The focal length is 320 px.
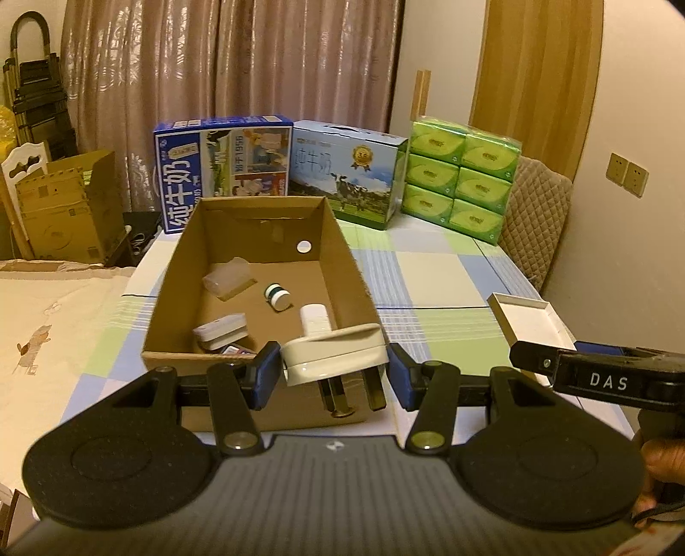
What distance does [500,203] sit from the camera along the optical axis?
0.666m

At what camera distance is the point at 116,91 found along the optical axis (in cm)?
121.2

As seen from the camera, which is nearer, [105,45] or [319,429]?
[319,429]

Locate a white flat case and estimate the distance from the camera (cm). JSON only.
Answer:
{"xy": [221, 332], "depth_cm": 35.8}

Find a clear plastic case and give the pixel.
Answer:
(227, 276)

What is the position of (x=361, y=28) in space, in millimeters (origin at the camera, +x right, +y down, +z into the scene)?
(127, -1188, 1229)

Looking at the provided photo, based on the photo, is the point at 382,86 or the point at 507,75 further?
the point at 382,86

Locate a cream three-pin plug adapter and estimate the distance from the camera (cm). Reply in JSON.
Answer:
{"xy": [332, 353], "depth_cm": 13.1}

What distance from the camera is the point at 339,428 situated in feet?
1.064

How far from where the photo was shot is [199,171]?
571 mm

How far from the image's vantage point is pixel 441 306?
52.3cm

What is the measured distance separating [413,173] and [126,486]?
2.617ft

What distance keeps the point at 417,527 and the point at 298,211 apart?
51.2 centimetres

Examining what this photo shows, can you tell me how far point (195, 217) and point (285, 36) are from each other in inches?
52.21

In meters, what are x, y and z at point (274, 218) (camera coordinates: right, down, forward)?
(-0.101, -0.089, 0.524)

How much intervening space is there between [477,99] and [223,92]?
1127mm

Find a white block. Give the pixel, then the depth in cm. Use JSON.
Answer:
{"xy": [315, 318], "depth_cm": 44.7}

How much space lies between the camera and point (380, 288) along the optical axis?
21.61 inches

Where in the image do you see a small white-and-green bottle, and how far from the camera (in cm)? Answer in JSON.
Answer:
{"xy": [277, 296], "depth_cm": 45.9}

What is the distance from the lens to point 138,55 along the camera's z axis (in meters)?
1.123

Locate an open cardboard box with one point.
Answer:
(239,378)

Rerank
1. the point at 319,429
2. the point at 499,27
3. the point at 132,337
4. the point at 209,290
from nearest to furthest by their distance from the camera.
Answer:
the point at 319,429 → the point at 132,337 → the point at 209,290 → the point at 499,27

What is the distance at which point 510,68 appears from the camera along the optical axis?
67.2 cm
